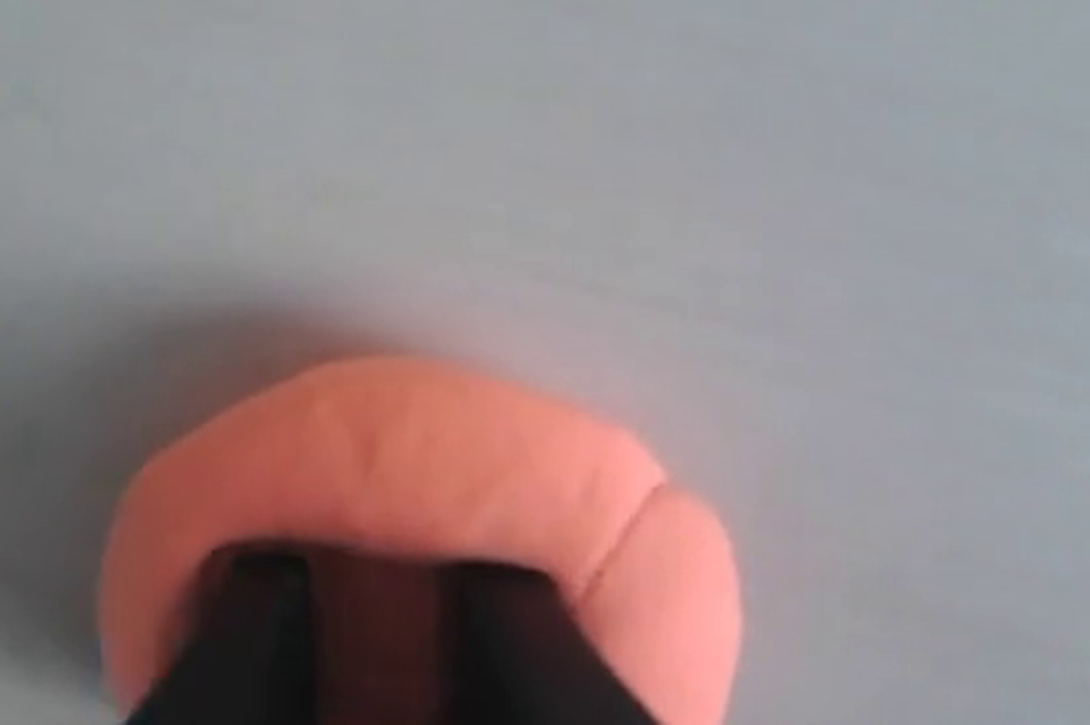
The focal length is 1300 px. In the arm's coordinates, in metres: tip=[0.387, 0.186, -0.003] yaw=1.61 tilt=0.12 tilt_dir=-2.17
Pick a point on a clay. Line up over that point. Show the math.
Clay: pixel (408, 448)
Where the gripper would land: (394, 652)
Gap right in the picture ≈ 0.001 m
Gap up in the picture ≈ 0.021 m
Picture right, in the arm's axes = (cos(yaw), sin(yaw)) = (cos(1.61), sin(1.61)) = (-0.039, 0.999)
Picture up, in the arm's axes = (-sin(yaw), cos(yaw)) = (-0.999, -0.039)
Move = gap right × picture right + gap up × picture up = 0.001 × (-0.039, 0.999) + 0.021 × (-0.999, -0.039) = (-0.021, 0.000) m
New position = tip + move = (0.387, 0.186) + (-0.021, 0.000) = (0.366, 0.186) m
Distance to move = √((-0.021)² + 0.000²) = 0.021 m
Lined up before the move (within 0.02 m)? 0.021 ≥ 0.02, so no
